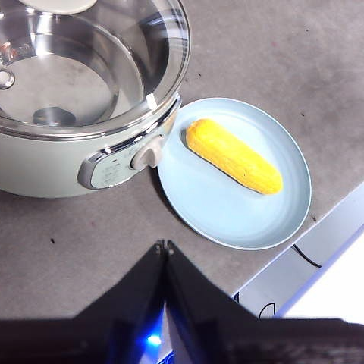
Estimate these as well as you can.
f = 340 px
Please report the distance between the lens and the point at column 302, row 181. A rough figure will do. Estimated at 0.44 metres.
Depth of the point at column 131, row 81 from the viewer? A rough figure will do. About 0.39 metres.
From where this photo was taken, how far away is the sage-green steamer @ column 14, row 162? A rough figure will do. Its depth is about 0.27 metres.
